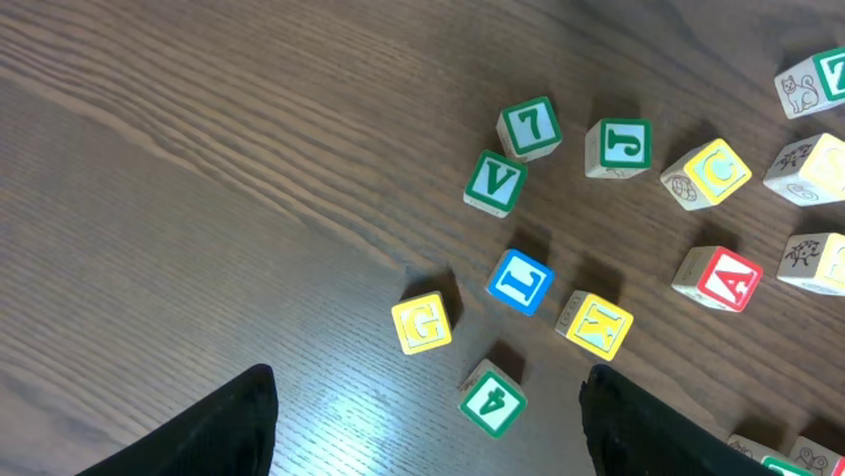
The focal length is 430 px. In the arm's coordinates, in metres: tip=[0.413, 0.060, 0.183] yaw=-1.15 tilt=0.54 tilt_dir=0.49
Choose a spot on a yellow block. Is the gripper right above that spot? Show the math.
Yellow block: pixel (420, 319)
Spot straight below the gripper: (433, 318)
Offset right in the picture ≈ -0.008 m
Offset up in the picture ≈ -0.001 m
Picture right, in the arm's axes = (cos(yaw), sin(yaw)) = (cos(-1.15), sin(-1.15)) = (0.408, -0.913)
Picture up, in the arm's axes = (-sin(yaw), cos(yaw)) = (0.913, 0.408)
Move = offset right × picture right + offset up × picture up = -0.008 × (0.408, -0.913) + (-0.001) × (0.913, 0.408) = (-0.004, 0.007) m
New position = tip + move = (0.413, 0.060) + (-0.004, 0.007) = (0.409, 0.067) m
Distance to move = √((-0.004)² + 0.007²) = 0.008 m
Lined up (within 0.02 m)? 0.008 < 0.02, so yes
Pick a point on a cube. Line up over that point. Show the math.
Cube: pixel (708, 173)
Spot straight below the gripper: (433, 318)
Offset right in the picture ≈ 0.161 m
Offset up in the picture ≈ 0.087 m
Picture right, in the arm's axes = (cos(yaw), sin(yaw)) = (cos(-1.15), sin(-1.15)) = (0.408, -0.913)
Picture up, in the arm's axes = (-sin(yaw), cos(yaw)) = (0.913, 0.408)
Move = offset right × picture right + offset up × picture up = 0.161 × (0.408, -0.913) + 0.087 × (0.913, 0.408) = (0.145, -0.111) m
New position = tip + move = (0.413, 0.060) + (0.145, -0.111) = (0.558, -0.051) m
Distance to move = √(0.145² + (-0.111)²) = 0.183 m
Lined up before moving (within 0.02 m)? 0.183 ≥ 0.02, so no
